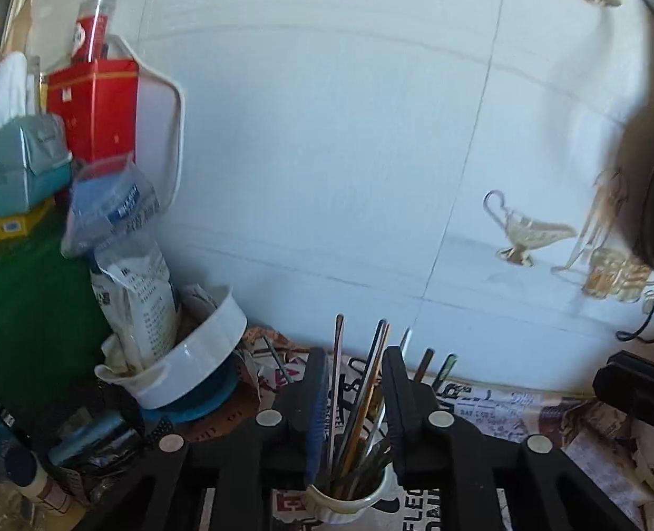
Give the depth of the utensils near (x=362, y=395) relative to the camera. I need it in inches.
11.9
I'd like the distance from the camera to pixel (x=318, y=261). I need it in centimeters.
40.8
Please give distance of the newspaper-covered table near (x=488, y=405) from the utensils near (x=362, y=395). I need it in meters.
0.287
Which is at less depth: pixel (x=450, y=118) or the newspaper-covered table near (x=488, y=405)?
pixel (x=450, y=118)
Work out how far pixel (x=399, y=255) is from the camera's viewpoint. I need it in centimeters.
38.0
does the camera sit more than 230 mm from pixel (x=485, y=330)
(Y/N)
Y.
